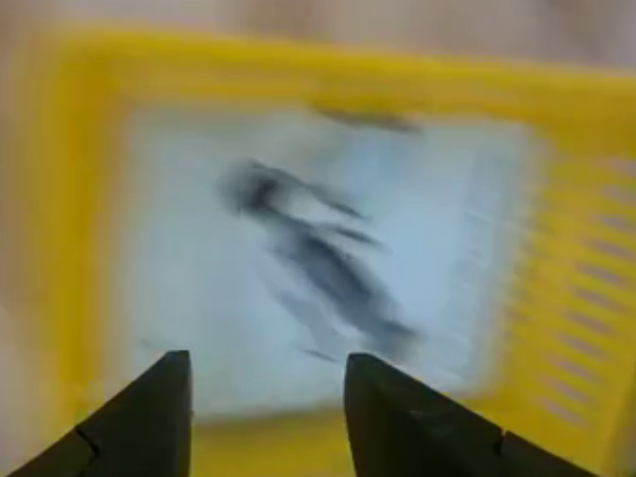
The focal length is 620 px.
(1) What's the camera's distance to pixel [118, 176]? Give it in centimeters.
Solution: 14 cm or so.
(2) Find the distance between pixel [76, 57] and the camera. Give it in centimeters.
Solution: About 13 cm.
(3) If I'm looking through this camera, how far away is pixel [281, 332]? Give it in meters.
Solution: Roughly 0.18 m from the viewpoint.
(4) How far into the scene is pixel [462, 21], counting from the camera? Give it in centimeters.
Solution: It's 18 cm away.
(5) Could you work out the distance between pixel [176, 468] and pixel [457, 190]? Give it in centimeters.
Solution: It comes to 13 cm.
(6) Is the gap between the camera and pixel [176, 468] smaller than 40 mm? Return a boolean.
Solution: False
